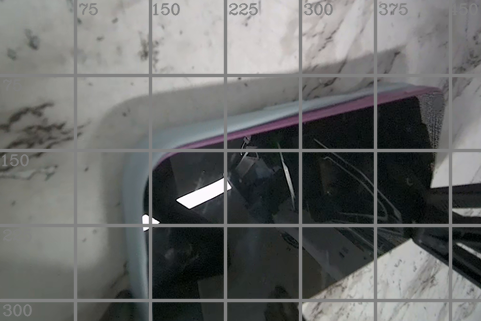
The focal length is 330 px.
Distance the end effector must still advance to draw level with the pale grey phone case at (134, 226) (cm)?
about 0.5 cm
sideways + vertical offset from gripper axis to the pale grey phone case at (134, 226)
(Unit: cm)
left by 1.6 cm, then up by 2.5 cm
